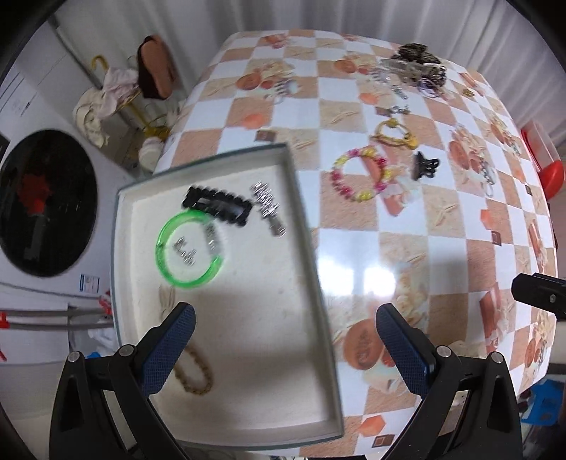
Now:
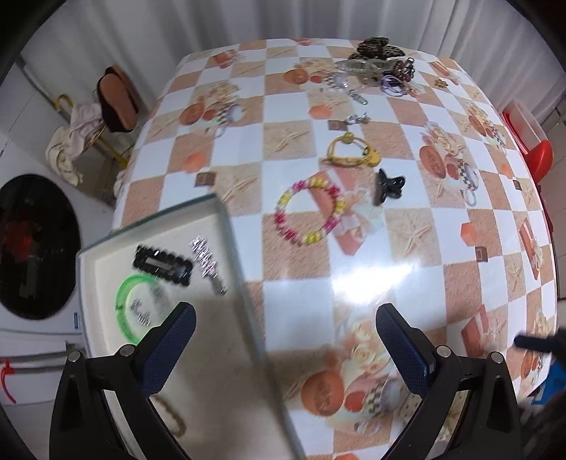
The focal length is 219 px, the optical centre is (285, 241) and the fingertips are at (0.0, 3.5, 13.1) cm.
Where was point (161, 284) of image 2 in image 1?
[213, 223]
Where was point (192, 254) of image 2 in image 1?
[253, 196]
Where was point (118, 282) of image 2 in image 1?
[162, 221]
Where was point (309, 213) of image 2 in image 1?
[360, 176]
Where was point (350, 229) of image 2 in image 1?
[394, 195]
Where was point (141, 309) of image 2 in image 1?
[186, 247]
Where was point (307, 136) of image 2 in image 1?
[358, 116]
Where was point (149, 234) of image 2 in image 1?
[204, 176]
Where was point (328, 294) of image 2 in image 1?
[375, 246]
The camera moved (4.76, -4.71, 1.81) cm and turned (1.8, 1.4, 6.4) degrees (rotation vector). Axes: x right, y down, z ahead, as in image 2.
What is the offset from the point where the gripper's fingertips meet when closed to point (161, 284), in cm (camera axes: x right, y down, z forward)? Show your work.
In image 1: (213, 223)
Lens distortion: too large to triangulate
Estimated depth ≈ 19.5 cm
Right of the camera ≈ -12.7 cm
Down from the camera ≈ 4.4 cm
From the fingertips = (right, down, depth) - fingertips = (-12.7, 4.4, 19.5) - (0.0, 3.5, 13.1) = (-12.7, 0.9, 6.4) cm
If I closed now, would that point be between the fingertips? no
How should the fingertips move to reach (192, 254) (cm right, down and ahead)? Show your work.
In image 1: (253, 196)
Lens distortion: too large to triangulate
Estimated depth ≈ 20.3 cm
Right of the camera ≈ -9.2 cm
Down from the camera ≈ 1.3 cm
From the fingertips = (right, down, depth) - fingertips = (-9.2, 1.3, 20.3) - (0.0, 3.5, 13.1) = (-9.2, -2.2, 7.2) cm
If I closed now, would that point be between the fingertips? no
